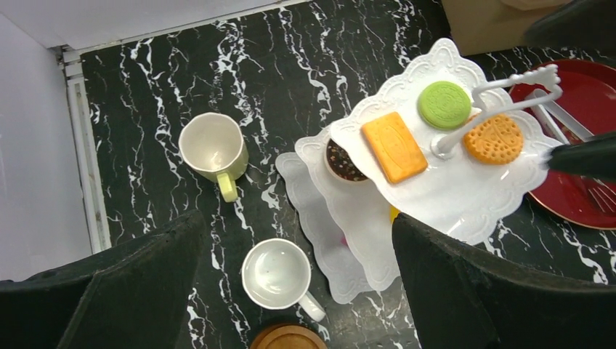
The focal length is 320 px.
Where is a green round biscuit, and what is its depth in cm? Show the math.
Position in the image: (443, 103)
Edges: (426, 87), (463, 124)
Span in the image = √((463 - 426)² + (124 - 87)²) = 52 px
Real span ≈ 4.4 cm
Depth = focal length · real span / span in the image = 320 · 4.4 / 52 = 27.1 cm
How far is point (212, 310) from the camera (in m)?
0.467
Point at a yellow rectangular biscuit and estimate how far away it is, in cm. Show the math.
Position in the image: (403, 161)
Edges: (379, 117), (410, 176)
Span in the image = √((410 - 379)² + (176 - 117)²) = 67 px
Real span ≈ 5.4 cm
Depth = focal length · real span / span in the image = 320 · 5.4 / 67 = 25.8 cm
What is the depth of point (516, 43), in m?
0.559
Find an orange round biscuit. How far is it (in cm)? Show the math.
Position in the image: (495, 139)
Edges: (483, 122), (507, 163)
Span in the image = √((507 - 483)² + (163 - 122)²) = 48 px
Real span ≈ 3.9 cm
Depth = focal length · real span / span in the image = 320 · 3.9 / 48 = 26.0 cm
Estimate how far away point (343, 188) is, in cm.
37.4
